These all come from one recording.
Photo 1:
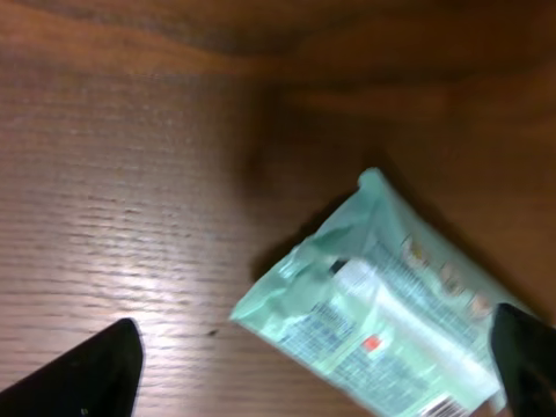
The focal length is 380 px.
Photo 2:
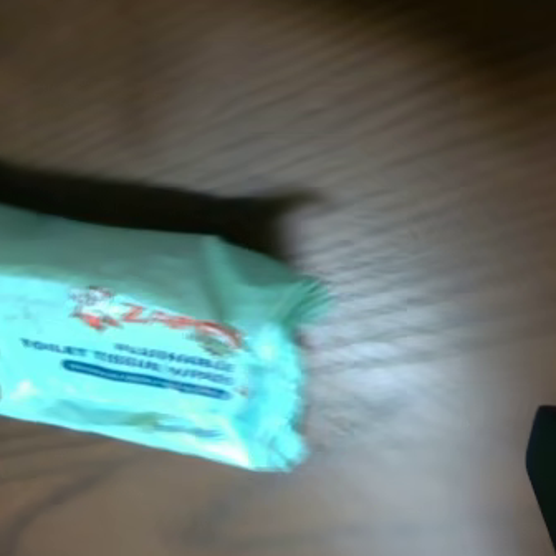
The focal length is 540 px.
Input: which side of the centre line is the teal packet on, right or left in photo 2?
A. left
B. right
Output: A
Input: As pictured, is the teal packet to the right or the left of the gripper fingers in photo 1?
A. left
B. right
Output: B
